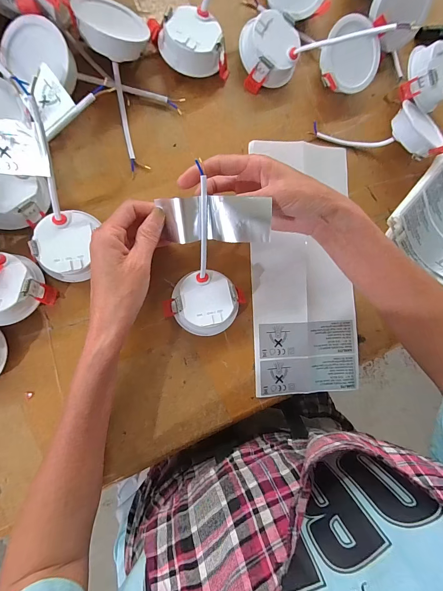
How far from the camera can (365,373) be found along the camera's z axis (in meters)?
1.261

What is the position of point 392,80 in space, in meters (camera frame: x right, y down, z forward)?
(0.221, -0.277, 0.377)

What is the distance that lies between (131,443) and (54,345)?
0.133 metres

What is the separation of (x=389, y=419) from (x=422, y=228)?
1149mm

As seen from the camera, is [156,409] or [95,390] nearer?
[95,390]

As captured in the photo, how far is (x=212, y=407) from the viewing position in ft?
1.078

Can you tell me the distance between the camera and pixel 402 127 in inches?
13.38

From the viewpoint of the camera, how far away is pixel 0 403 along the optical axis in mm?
297

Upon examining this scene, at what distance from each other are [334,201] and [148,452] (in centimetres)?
32.0

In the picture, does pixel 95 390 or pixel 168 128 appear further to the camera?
pixel 168 128

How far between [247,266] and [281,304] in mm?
60

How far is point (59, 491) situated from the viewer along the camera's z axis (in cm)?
24.6

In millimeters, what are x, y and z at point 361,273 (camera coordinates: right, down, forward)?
(144, -23, 300)

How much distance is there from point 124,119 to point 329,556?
1.380ft

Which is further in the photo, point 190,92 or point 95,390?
point 190,92

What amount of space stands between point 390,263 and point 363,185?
13.9 centimetres

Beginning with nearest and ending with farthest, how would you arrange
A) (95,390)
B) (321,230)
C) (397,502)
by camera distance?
(397,502) → (95,390) → (321,230)

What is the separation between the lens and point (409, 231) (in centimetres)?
33.8

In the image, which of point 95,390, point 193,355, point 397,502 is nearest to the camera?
point 397,502

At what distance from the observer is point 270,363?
33.7 cm

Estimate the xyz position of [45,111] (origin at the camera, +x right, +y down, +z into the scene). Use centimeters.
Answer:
(-16.0, -16.7, 26.5)

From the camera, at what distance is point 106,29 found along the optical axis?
0.281 metres

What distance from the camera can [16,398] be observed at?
30.0 cm
